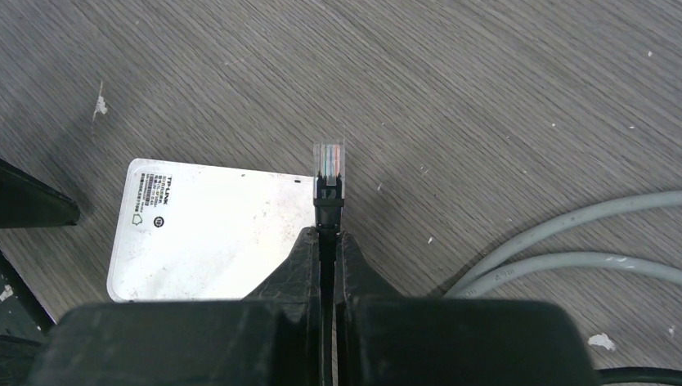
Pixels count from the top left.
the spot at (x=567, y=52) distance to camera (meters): 0.17
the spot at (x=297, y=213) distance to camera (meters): 0.15
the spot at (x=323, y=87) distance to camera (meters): 0.18
